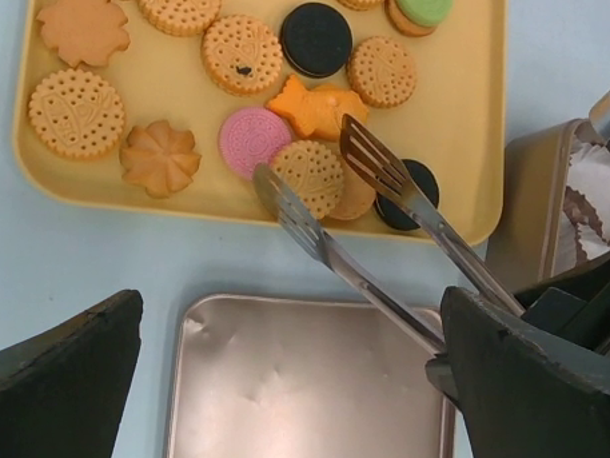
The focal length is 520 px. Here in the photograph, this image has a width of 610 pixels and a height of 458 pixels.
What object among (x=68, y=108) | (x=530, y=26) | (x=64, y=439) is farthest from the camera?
(x=530, y=26)

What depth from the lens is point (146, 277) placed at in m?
0.29

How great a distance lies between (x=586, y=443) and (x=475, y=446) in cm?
5.1

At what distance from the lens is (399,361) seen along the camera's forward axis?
338mm

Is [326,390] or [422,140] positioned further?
[422,140]

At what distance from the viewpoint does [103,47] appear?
27.4 centimetres

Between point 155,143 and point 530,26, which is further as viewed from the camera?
point 530,26

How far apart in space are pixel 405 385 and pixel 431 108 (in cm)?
18.8

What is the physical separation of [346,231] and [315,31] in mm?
125

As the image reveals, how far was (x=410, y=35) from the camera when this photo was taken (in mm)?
358

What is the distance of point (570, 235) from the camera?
1.239 feet

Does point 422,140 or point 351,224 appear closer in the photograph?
point 351,224

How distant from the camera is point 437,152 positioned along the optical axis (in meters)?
0.36

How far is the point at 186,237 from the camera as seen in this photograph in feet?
0.97

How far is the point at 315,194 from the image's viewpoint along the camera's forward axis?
0.31 metres

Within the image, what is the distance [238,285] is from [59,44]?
6.29 inches

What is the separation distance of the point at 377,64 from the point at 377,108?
0.03 meters

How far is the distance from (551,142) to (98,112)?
0.28m

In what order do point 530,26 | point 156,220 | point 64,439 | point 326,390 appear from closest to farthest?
point 64,439 → point 156,220 → point 326,390 → point 530,26

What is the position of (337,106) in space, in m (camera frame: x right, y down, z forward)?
(0.019, -0.075, 0.319)

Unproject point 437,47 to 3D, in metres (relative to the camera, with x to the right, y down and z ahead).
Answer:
(0.093, -0.127, 0.369)

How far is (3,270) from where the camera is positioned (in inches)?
10.25

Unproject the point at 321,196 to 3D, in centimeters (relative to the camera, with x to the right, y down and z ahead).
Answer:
(0.9, -1.9, 30.8)
